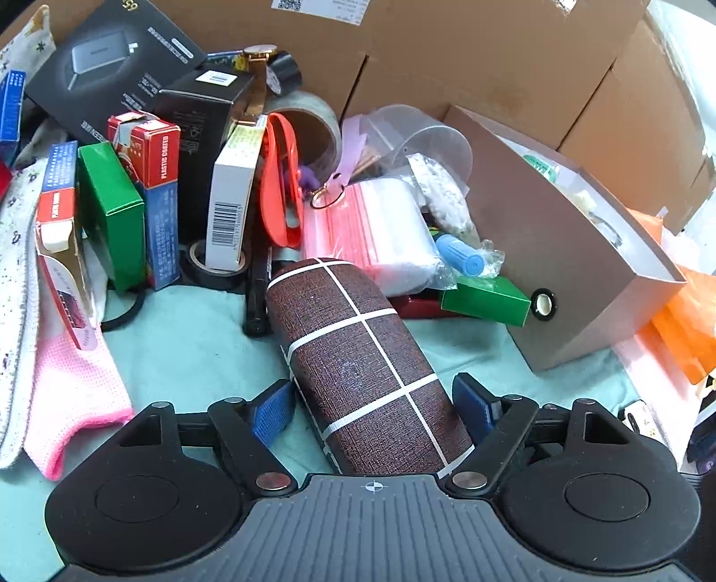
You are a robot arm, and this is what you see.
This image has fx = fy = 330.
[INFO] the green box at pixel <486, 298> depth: 20.3 cm
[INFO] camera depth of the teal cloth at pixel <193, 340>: 15.3 cm
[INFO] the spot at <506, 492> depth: 5.6 cm
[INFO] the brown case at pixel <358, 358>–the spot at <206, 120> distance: 14.1 cm
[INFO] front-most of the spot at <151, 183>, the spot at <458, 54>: The spot at <151, 183>
